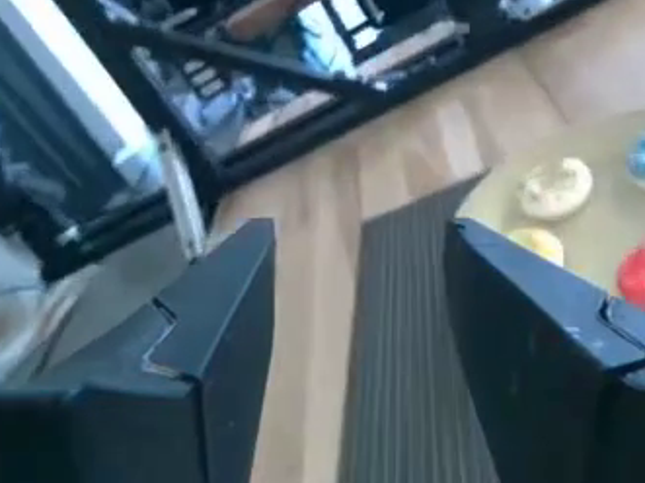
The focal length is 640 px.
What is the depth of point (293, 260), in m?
0.556
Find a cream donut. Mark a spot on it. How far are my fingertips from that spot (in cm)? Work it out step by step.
Where the fingertips would meet: pixel (371, 257), depth ≈ 10.9 cm
Cream donut: pixel (558, 184), depth ≈ 41.3 cm
Ahead = object depth - fingertip depth = 41.3 - 10.9 = 30.4 cm
Right of the fingertips ≈ 15.1 cm
Down from the fingertips ≈ 0.4 cm
Distance = √(ahead² + right² + down²) = √(30.4² + 15.1² + 0.4²) = 33.9 cm
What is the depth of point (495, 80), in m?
0.624
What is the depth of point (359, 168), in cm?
62.9
